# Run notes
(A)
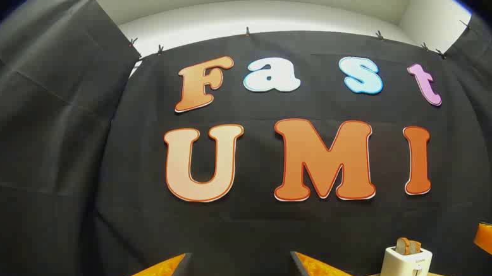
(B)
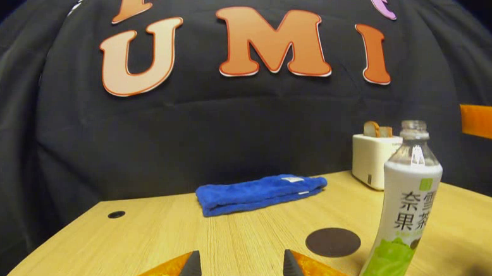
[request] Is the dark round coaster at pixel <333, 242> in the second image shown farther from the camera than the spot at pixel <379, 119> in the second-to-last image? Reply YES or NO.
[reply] NO
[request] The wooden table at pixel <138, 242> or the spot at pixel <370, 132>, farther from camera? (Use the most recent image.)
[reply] the spot at pixel <370, 132>
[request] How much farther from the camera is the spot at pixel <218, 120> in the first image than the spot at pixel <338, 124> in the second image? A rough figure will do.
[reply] 6 in
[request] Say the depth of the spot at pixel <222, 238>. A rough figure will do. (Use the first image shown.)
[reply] 27 in
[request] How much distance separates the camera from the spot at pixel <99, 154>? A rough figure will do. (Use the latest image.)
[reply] 25 in
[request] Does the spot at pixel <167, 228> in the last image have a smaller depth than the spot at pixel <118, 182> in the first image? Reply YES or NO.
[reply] YES
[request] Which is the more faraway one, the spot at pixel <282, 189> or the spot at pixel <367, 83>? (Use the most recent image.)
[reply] the spot at pixel <367, 83>
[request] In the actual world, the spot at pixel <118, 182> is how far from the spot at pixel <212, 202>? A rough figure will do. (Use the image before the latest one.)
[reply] 17 in
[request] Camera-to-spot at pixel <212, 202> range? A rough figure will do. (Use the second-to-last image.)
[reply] 29 in
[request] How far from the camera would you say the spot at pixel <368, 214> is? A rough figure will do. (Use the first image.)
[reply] 25 in
